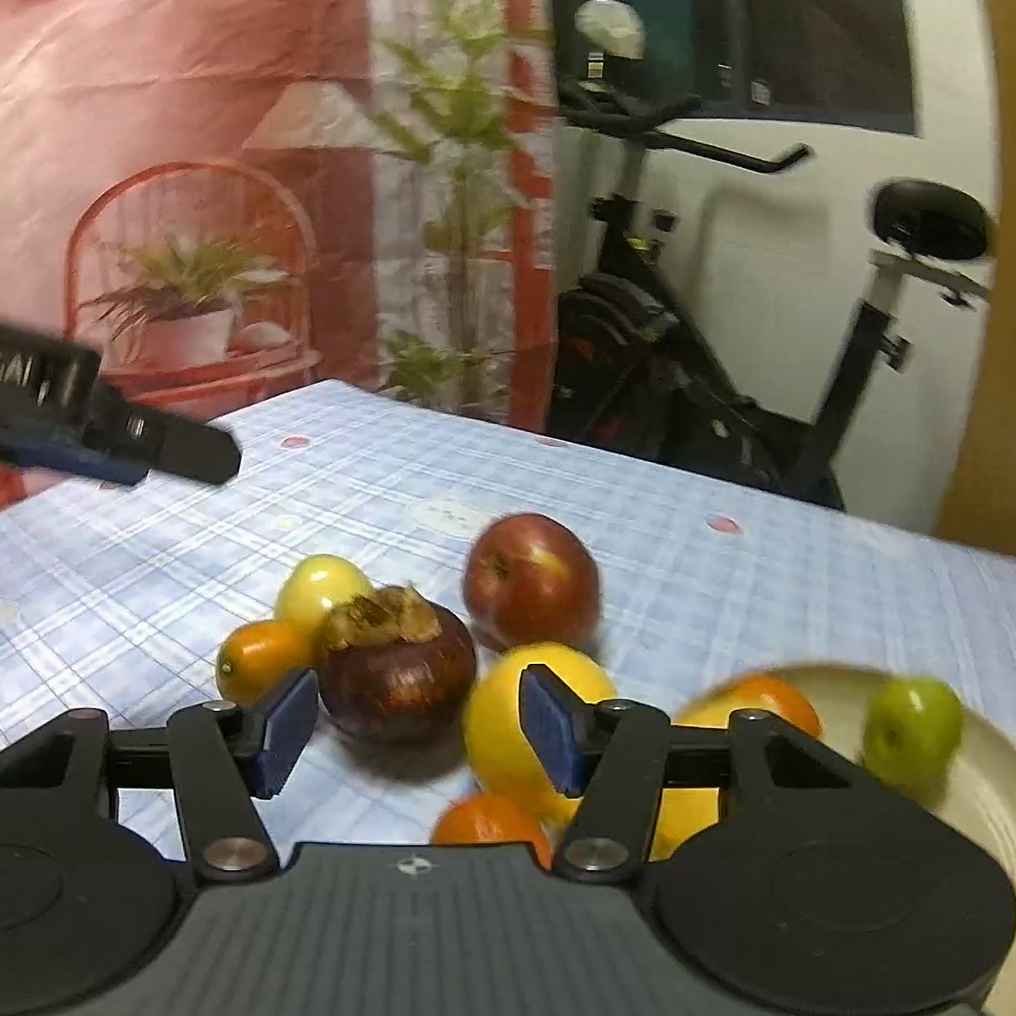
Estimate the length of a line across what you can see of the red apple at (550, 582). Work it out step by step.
Real size ≈ 6.1 cm
Edge pixels: (461, 582), (599, 583)
Size in pixels = √((599 - 461)² + (583 - 582)²) = 138 px
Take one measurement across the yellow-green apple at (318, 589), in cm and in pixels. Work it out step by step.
Real size ≈ 3.8 cm
Edge pixels: (280, 619), (352, 563)
Size in pixels = √((352 - 280)² + (619 - 563)²) = 91 px
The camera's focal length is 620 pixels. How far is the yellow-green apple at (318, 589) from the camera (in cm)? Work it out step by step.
Depth = focal length × real size / size in pixels = 620 × 3.8 / 91 = 25.9 cm
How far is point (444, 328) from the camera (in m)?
1.079
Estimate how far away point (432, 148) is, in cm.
91.0
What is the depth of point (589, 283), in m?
1.200
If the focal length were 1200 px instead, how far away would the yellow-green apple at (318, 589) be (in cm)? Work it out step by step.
Depth = focal length × real size / size in pixels = 1200 × 3.8 / 91 = 50.1 cm
